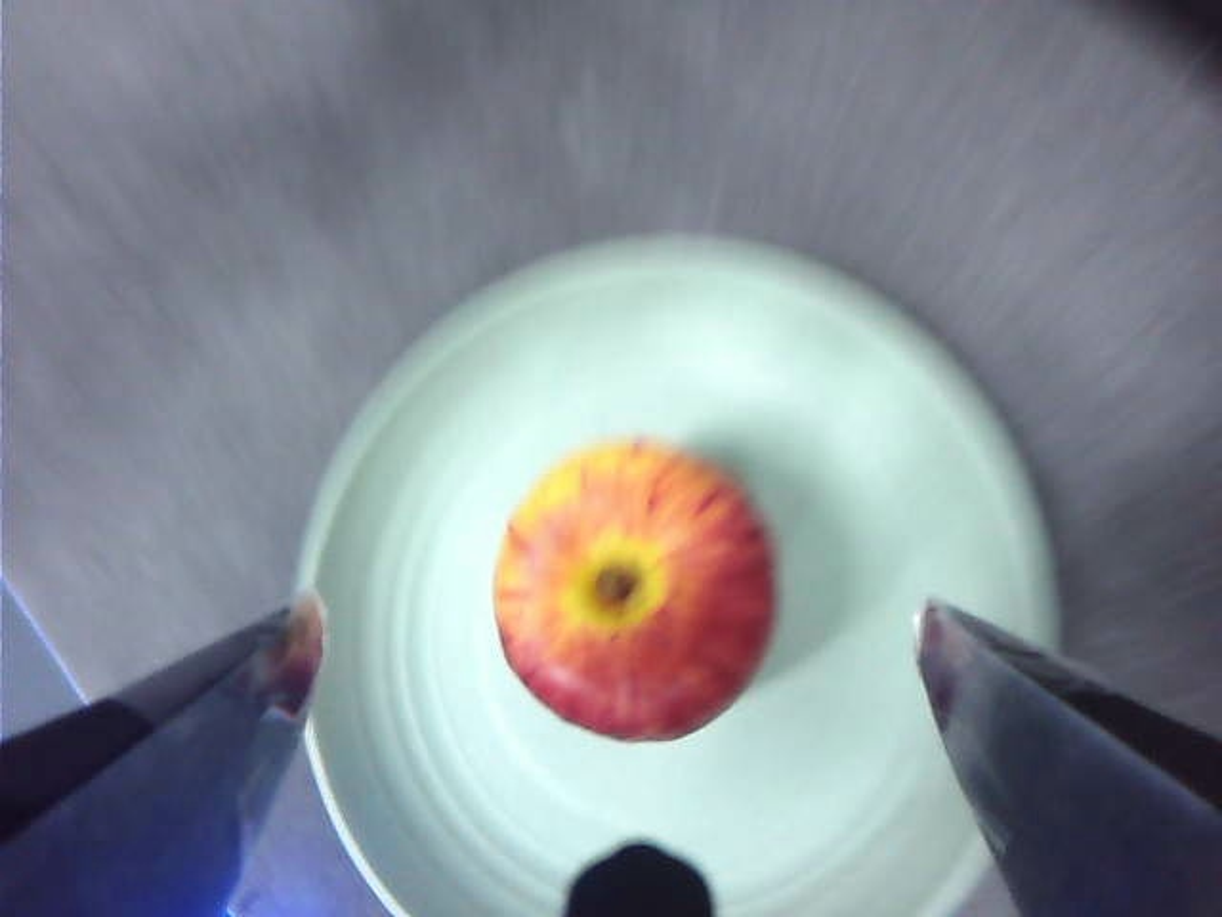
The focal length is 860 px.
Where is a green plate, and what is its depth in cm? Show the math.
Pixel: (812, 801)
Opposite edges: (677, 239), (677, 851)
Span in pixels = 851 - 239 = 612 px
True span ≈ 17.6 cm
Depth = focal length · true span / span in pixels = 860 · 17.6 / 612 = 24.7 cm
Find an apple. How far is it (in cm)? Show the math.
Pixel: (634, 564)
Opposite edges: (633, 440), (633, 738)
Span in pixels = 738 - 440 = 298 px
True span ≈ 6.5 cm
Depth = focal length · true span / span in pixels = 860 · 6.5 / 298 = 18.8 cm
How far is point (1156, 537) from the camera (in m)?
0.23
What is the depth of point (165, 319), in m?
0.30
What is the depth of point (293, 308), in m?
0.29
